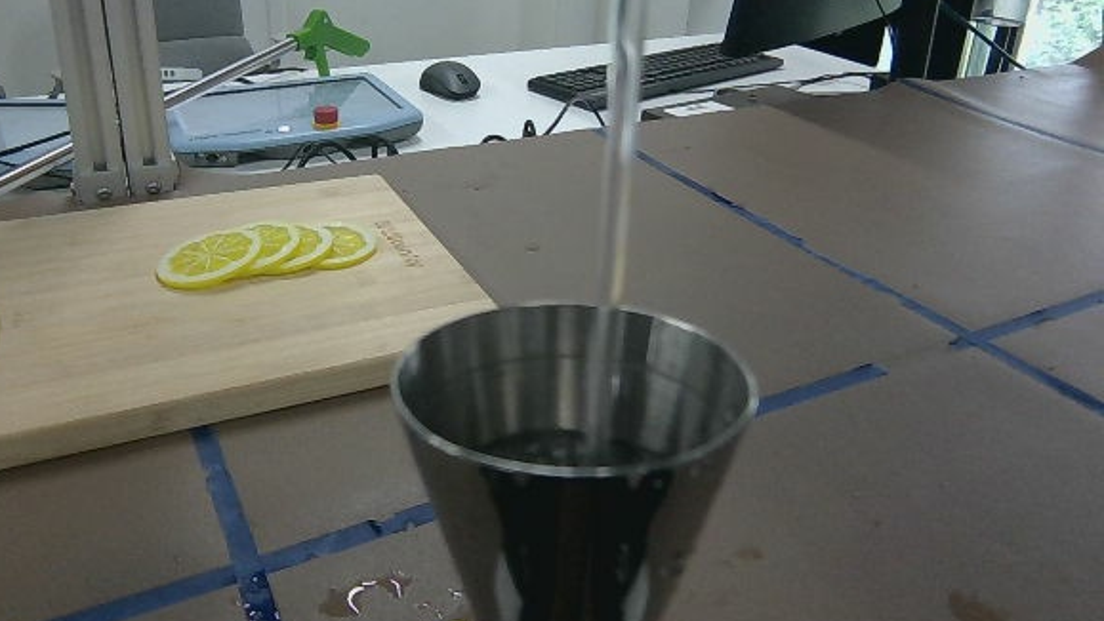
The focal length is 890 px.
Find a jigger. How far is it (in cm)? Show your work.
Pixel: (567, 532)
Edge pixels: (426, 484), (717, 484)
Size in the image = 717 − 426 = 291 px
True size ≈ 4.6 cm
Distance = focal length × true size / size in the image = 890 × 4.6 / 291 = 14.1 cm
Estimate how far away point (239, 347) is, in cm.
43.1
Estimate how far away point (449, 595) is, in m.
0.316
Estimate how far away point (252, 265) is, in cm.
49.3
